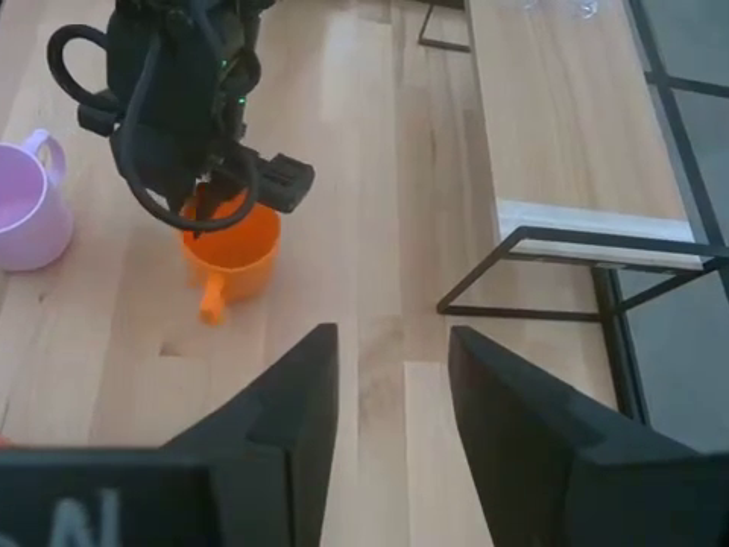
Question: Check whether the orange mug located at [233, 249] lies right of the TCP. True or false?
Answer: False.

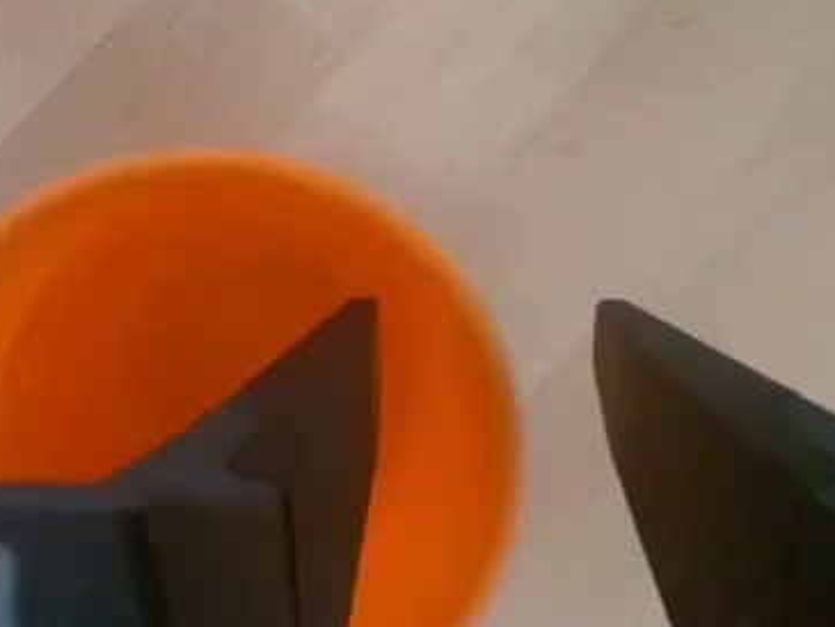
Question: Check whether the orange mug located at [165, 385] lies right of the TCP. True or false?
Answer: False.

